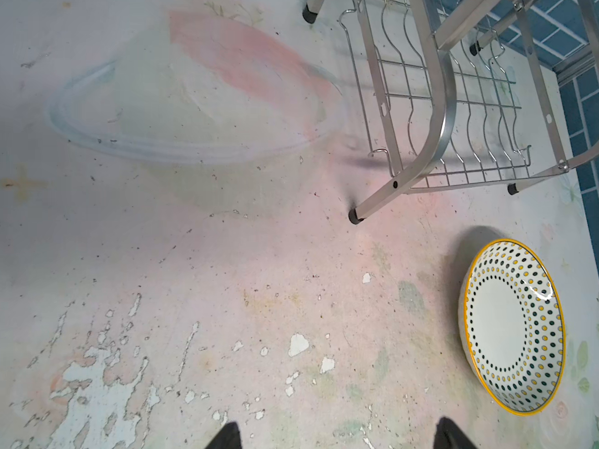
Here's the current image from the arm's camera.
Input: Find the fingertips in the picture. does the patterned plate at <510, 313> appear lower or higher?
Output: higher
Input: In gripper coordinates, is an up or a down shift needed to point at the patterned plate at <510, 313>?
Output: down
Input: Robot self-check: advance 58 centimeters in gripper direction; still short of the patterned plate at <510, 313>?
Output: no
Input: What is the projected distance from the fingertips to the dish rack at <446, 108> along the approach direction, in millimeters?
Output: 165 millimeters
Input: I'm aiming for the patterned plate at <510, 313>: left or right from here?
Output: right
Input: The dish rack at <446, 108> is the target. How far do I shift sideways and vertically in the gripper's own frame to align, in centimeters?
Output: 7.4 centimeters right, 7.4 centimeters up
